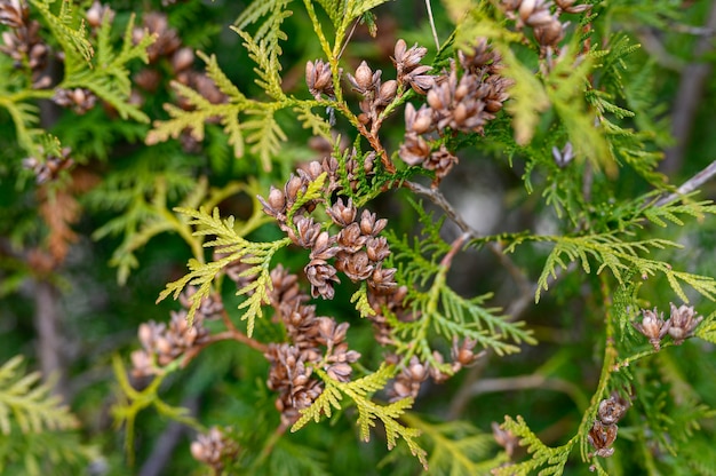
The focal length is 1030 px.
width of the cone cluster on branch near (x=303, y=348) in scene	3.1 cm
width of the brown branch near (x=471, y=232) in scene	0.3 cm
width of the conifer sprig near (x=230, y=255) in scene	4.0 cm
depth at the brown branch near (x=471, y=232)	35.5 cm
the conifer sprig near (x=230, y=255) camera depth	33.1 cm
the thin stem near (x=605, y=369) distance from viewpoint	33.5 cm
